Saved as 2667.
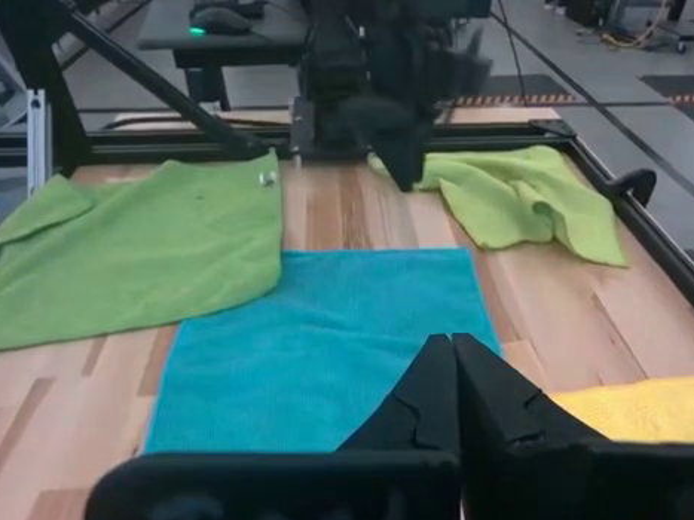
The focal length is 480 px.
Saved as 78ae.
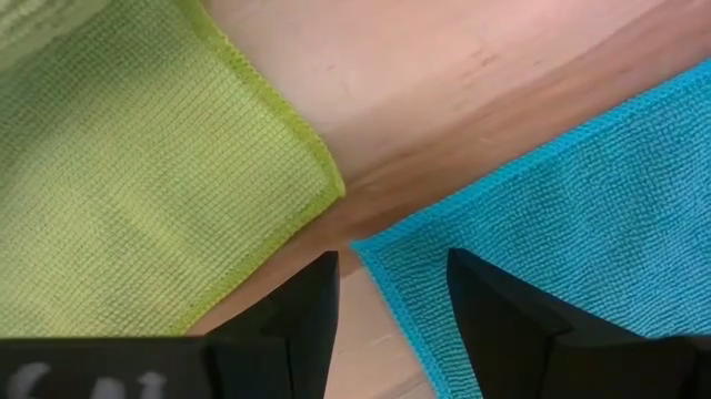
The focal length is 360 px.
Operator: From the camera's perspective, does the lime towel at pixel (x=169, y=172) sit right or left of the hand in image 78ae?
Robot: left
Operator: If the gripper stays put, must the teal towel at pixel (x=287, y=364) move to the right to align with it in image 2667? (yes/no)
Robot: yes
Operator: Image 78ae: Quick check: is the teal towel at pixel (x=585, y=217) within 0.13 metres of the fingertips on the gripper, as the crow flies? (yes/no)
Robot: yes
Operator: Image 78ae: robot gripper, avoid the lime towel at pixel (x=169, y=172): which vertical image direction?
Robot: down
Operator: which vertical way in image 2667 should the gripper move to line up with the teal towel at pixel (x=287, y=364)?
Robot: down
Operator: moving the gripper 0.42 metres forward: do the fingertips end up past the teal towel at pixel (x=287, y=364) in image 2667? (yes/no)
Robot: yes
